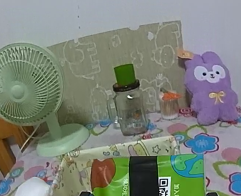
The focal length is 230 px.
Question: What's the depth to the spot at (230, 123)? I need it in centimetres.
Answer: Around 54.6 cm.

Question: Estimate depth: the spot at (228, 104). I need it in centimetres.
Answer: Around 55.3 cm.

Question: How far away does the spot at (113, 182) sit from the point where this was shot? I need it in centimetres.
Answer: Around 12.3 cm.

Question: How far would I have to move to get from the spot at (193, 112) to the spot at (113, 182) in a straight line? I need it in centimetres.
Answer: Around 58.2 cm.

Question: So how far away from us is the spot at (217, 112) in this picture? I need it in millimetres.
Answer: Around 555 mm.

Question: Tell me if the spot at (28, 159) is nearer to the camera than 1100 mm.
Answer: Yes.

